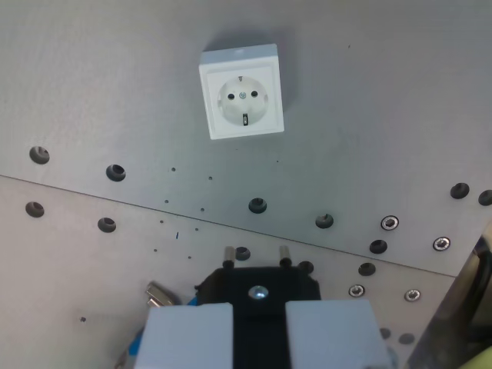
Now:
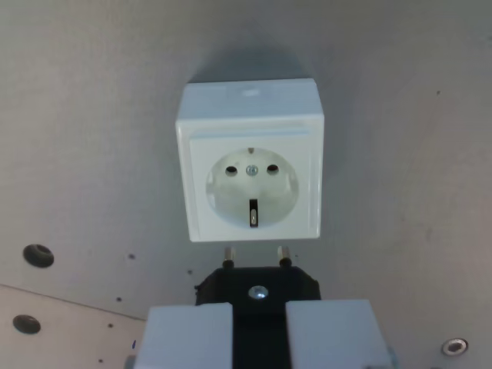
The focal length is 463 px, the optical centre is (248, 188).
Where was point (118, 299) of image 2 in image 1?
[166, 201]
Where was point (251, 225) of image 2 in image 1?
[244, 124]
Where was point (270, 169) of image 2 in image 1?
[253, 94]
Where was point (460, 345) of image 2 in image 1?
[393, 221]
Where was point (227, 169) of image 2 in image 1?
[229, 96]
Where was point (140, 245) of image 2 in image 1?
[178, 161]
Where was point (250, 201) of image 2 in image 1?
[243, 114]
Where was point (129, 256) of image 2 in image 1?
[172, 169]
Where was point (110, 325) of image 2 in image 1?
[161, 221]
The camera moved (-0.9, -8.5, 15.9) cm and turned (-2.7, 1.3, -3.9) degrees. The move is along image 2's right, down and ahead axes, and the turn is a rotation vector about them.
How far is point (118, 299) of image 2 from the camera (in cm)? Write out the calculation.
Match in image 1: (166, 201)
Lens distortion: small
Corrected for the turn = (166, 201) rotated by (2.7, -1.3, 3.9) degrees = (155, 173)
Parallax in y = 173 - 299 = -126 px
Pixels from centre = 173 - 188 = -15 px
Depth = (focal length * move down - pixels from centre * move ahead) / parallax = (463 * (-8.5) - (-15) * 15.9) / (-126) = (-3935.5 - (-238.5)) / (-126) = -3697 / (-126) = 29.3 cm
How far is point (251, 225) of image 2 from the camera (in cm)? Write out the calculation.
Match in image 1: (244, 124)
Lens distortion: small
Corrected for the turn = (244, 124) rotated by (2.7, -1.3, 3.9) degrees = (239, 101)
Parallax in y = 101 - 225 = -124 px
Pixels from centre = 101 - 188 = -87 px
Depth = (focal length * move down - pixels from centre * move ahead) / parallax = (463 * (-8.5) - (-87) * 15.9) / (-124) = (-3935.5 - (-1383.3)) / (-124) = -2552.2 / (-124) = 20.6 cm
